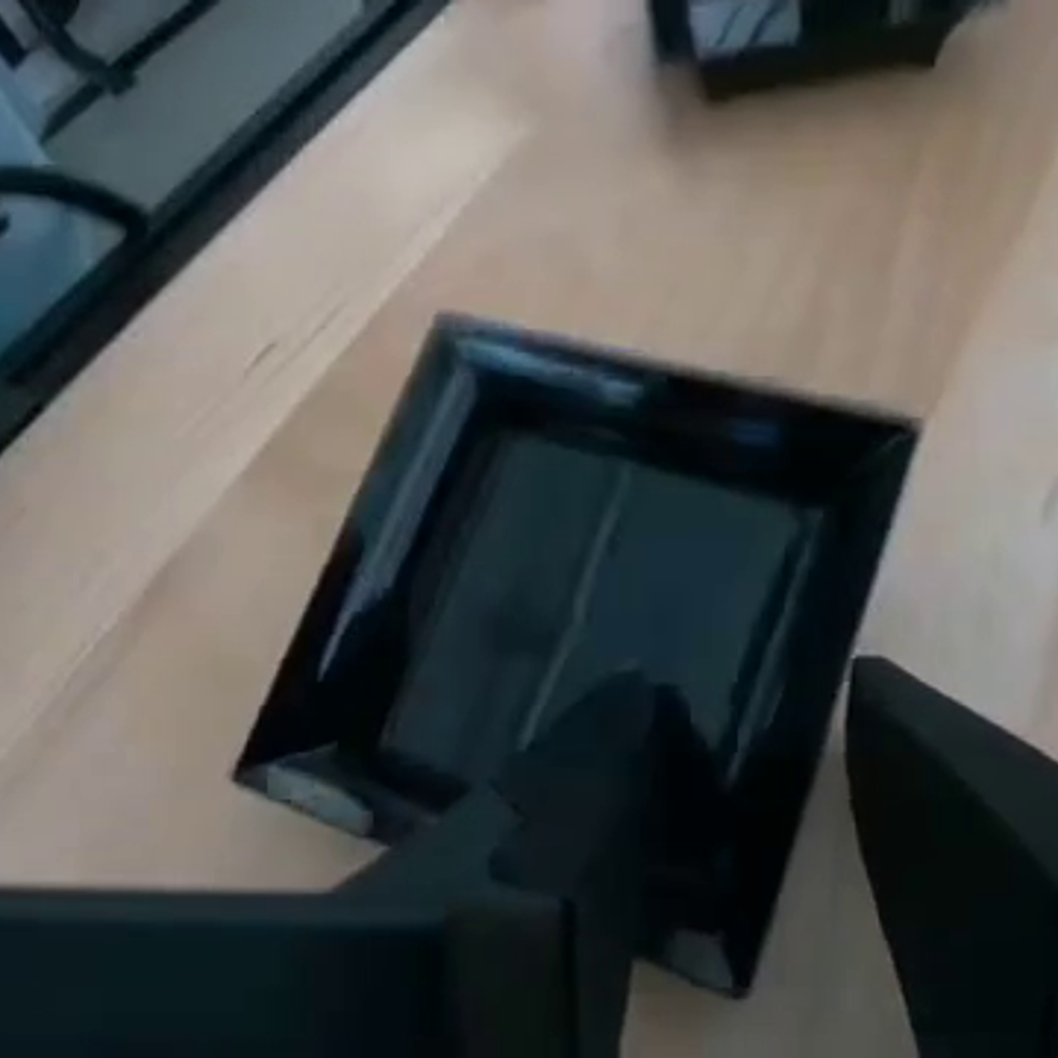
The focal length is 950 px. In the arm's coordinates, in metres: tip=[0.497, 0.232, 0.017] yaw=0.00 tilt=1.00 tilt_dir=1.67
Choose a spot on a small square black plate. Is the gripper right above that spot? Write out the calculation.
Small square black plate: pixel (583, 636)
Where the gripper would land: (739, 695)
Gap right in the picture ≈ -0.017 m
Gap up in the picture ≈ 0.006 m
Picture right, in the arm's axes = (cos(yaw), sin(yaw)) = (cos(0.00), sin(0.00)) = (1.000, 0.000)
Picture up, in the arm's axes = (-sin(yaw), cos(yaw)) = (0.000, 1.000)
Move = gap right × picture right + gap up × picture up = -0.017 × (1.000, 0.000) + 0.006 × (0.000, 1.000) = (-0.017, 0.006) m
Goal = tip + move = (0.497, 0.232) + (-0.017, 0.006) = (0.480, 0.238) m
Distance to move = √((-0.017)² + 0.006²) = 0.018 m
Lined up (within 0.02 m)? 0.018 < 0.02, so yes
